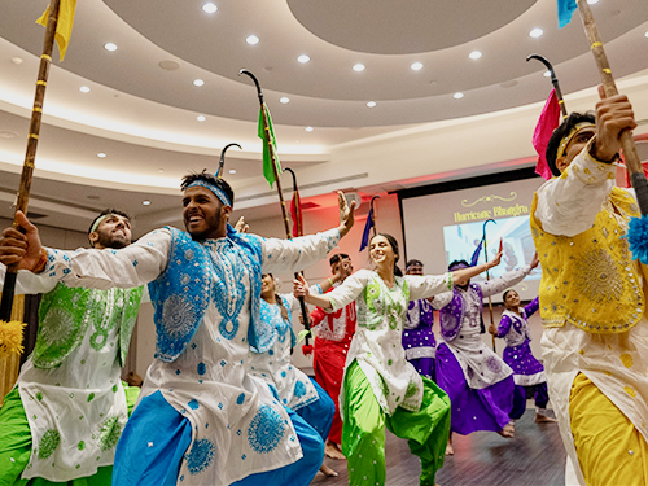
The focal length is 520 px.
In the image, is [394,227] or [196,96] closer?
[196,96]

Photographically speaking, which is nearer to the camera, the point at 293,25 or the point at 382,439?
the point at 382,439

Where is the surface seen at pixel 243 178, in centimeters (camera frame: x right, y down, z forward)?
(-165, -132, 1059)

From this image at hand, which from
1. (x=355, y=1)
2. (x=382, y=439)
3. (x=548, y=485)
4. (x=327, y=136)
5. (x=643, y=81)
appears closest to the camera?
(x=382, y=439)

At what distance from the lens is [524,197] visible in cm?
883

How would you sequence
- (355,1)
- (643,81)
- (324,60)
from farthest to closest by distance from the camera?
(643,81) → (324,60) → (355,1)

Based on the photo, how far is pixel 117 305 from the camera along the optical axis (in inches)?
104

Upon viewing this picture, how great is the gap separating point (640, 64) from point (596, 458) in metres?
6.61

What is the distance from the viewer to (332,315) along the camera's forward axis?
4924mm

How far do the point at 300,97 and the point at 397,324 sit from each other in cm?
482

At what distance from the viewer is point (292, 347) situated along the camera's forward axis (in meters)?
3.99

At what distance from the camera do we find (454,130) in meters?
9.11

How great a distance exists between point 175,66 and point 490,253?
593 centimetres

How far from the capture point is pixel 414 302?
501 centimetres

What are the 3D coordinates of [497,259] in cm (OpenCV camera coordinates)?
(123, 12, 373)

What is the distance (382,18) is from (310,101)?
7.38 feet

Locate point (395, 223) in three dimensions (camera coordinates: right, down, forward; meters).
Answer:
(1.46, -0.40, 10.63)

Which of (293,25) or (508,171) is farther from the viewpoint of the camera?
(508,171)

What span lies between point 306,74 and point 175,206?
6.17m

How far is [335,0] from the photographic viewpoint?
4.98m

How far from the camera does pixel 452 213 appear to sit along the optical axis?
31.0ft

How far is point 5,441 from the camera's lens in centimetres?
210

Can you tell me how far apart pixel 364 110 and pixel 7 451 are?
6.56 m
